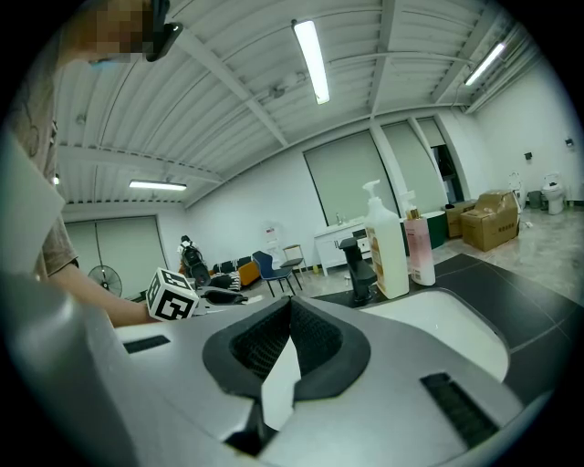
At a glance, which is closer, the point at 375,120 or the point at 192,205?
the point at 375,120

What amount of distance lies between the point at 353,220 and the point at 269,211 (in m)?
1.834

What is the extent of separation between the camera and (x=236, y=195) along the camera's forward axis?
3326mm

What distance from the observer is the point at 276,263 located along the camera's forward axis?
294.3 centimetres

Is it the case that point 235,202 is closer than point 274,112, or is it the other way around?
point 274,112

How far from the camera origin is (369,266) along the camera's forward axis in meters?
0.293

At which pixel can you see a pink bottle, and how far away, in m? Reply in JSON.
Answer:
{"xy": [420, 249], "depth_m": 0.279}

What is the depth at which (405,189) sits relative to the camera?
7.383ft

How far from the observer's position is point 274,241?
2946 mm

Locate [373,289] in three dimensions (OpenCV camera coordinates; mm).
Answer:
(255, 186, 375)

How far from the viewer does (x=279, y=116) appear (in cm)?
201.1

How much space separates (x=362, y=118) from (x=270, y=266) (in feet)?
11.352

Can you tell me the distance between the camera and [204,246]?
3759 mm

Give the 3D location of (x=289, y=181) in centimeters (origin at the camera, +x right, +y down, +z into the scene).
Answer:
(-5.4, -107.3, 295.6)

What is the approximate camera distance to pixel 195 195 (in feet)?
11.561

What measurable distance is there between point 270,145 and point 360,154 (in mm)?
1979

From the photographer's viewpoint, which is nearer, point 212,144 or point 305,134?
point 212,144

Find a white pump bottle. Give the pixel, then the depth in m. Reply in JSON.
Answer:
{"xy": [386, 247], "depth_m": 0.297}

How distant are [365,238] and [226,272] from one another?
11.095ft
